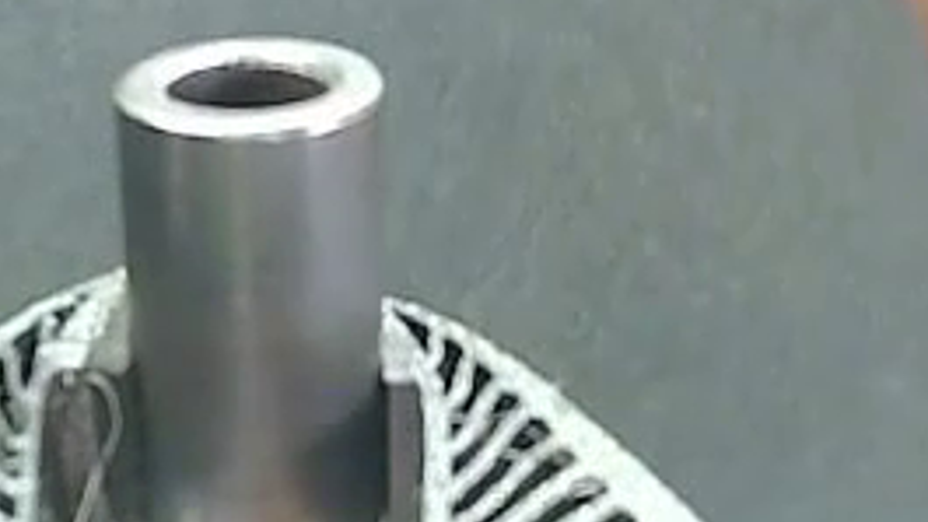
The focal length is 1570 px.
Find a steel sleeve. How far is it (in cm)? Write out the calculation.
Position in the image: (243, 299)
Opposite edges: (130, 313), (378, 310)
Size in the image = sqrt((378 - 130)^2 + (313 - 310)^2) = 248 px
True size ≈ 1.9 cm
Distance from the camera = focal length * true size / size in the image = 1570 * 1.9 / 248 = 12.0 cm
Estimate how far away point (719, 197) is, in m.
0.43
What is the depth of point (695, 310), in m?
0.40
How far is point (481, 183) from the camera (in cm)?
38.7
